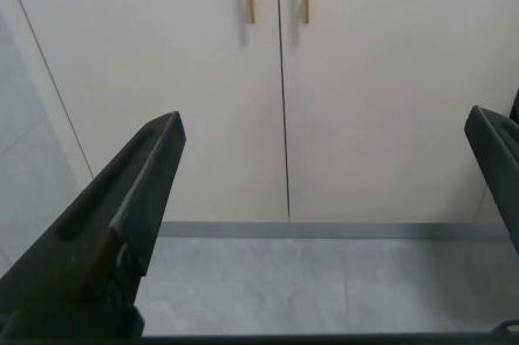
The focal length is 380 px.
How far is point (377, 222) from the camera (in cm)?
87.3
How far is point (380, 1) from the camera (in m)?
0.579
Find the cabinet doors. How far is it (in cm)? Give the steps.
Position in the image: (272, 40)
Opposite edges: (51, 76), (280, 65)
Span in pixels = √((280 - 51)² + (76 - 65)²) = 229 px
Real span ≈ 39.4 cm
Distance from the camera = focal length · real span / span in pixels = 380 · 39.4 / 229 = 65.4 cm
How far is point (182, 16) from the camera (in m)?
0.595
